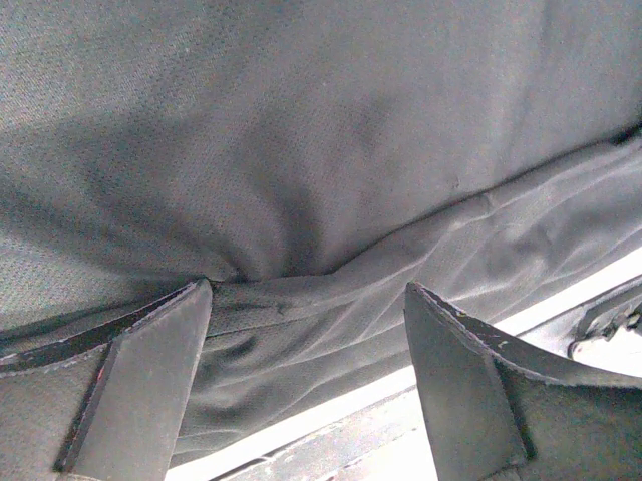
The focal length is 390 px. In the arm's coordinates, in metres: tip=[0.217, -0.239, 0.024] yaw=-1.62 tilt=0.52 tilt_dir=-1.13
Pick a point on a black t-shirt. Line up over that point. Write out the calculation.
Black t-shirt: pixel (321, 150)
Where the gripper would land: (288, 266)
Error right in the image ≈ 0.013 m
Error up in the image ≈ 0.049 m
Image right, in the arm's axes = (cos(yaw), sin(yaw)) = (cos(-1.62), sin(-1.62)) = (-0.049, -0.999)
Image up, in the arm's axes = (-sin(yaw), cos(yaw)) = (0.999, -0.049)
Move = error right × image right + error up × image up = 0.013 × (-0.049, -0.999) + 0.049 × (0.999, -0.049) = (0.048, -0.015) m
Goal = tip + move = (0.217, -0.239) + (0.048, -0.015) = (0.265, -0.254) m
Length of the move = √(0.048² + (-0.015)²) = 0.050 m
Lined up already (within 0.02 m)? 0.050 ≥ 0.02, so no
